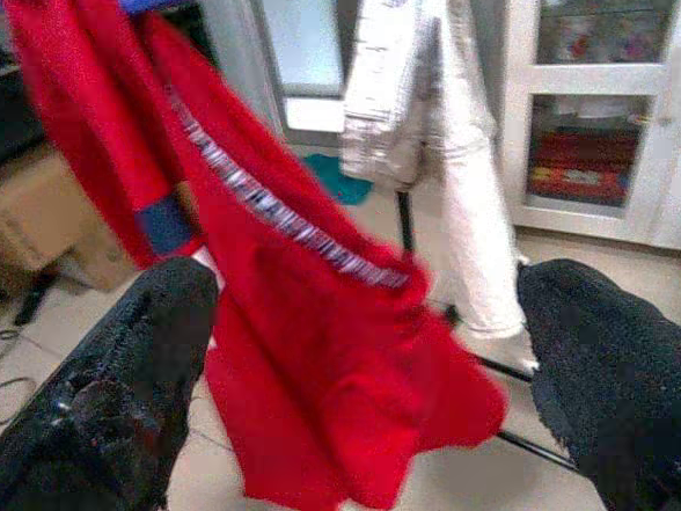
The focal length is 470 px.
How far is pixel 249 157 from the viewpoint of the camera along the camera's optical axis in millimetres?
236

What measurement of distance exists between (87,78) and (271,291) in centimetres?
14.4

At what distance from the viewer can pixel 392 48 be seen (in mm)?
520

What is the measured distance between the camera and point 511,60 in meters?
1.039

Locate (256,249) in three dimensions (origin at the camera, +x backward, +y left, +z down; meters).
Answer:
(-0.259, 0.047, -0.003)

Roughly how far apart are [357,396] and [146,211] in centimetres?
19.9

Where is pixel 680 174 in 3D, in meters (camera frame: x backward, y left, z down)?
(-1.026, -0.750, -0.179)

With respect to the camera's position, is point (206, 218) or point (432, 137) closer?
point (206, 218)

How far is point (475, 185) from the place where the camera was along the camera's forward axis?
1.656 ft

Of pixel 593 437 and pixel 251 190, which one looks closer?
pixel 593 437

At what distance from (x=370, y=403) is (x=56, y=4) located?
30.0cm

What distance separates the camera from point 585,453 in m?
0.078

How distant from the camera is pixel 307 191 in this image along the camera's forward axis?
0.830 ft

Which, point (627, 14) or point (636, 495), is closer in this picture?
point (636, 495)

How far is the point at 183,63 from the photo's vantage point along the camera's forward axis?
0.208m

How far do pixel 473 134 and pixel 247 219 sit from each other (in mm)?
330

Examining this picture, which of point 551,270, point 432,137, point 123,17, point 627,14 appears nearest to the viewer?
point 551,270

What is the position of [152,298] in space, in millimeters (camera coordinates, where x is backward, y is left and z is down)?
(-78, 32, 7)

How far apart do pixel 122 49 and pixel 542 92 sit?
106.6 cm

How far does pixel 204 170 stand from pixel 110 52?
2.51 inches

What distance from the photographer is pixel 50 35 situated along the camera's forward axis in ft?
0.678

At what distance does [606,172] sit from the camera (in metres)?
1.153

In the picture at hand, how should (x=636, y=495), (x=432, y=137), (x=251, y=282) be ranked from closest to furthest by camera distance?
1. (x=636, y=495)
2. (x=251, y=282)
3. (x=432, y=137)
